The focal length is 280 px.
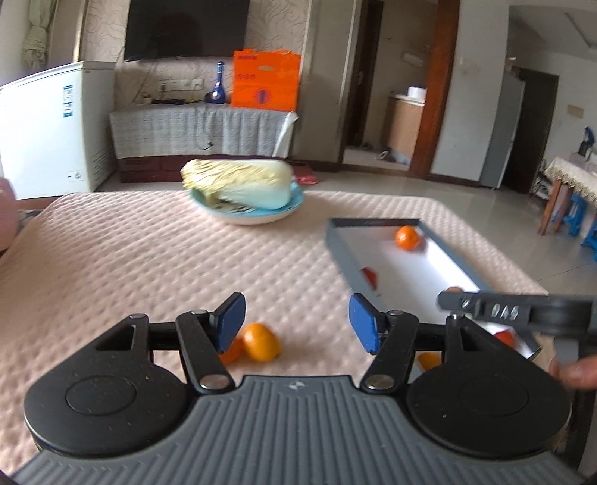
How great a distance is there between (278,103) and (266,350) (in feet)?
5.405

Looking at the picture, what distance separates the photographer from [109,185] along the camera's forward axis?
1.570 m

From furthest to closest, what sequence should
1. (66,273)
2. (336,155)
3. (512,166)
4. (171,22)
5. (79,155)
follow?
(512,166)
(336,155)
(171,22)
(79,155)
(66,273)

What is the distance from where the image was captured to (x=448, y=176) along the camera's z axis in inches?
103.08

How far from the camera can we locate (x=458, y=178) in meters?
2.657

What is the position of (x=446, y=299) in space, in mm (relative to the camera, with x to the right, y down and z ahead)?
(121, 53, 200)

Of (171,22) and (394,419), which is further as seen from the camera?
(171,22)

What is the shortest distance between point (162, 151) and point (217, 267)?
1581 millimetres

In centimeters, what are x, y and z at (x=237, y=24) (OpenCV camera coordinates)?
(-42.4, -149.1, 152.6)

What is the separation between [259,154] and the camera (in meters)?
1.748

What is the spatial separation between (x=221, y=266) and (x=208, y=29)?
1.961m

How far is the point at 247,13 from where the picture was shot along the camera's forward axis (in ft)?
4.905

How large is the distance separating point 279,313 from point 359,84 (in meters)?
3.503

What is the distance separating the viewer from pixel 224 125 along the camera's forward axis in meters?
1.590

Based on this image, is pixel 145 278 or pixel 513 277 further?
pixel 513 277

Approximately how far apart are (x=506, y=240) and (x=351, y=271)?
6.931 feet

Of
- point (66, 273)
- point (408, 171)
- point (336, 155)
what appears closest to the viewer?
point (66, 273)

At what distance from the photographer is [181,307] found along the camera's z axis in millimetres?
277

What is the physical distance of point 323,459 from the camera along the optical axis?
0.038 m

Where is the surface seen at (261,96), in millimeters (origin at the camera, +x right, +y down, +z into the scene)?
(-224, -848, 1562)

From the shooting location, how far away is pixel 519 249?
5.374ft

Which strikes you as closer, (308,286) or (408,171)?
(308,286)

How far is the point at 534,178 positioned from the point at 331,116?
3.356m
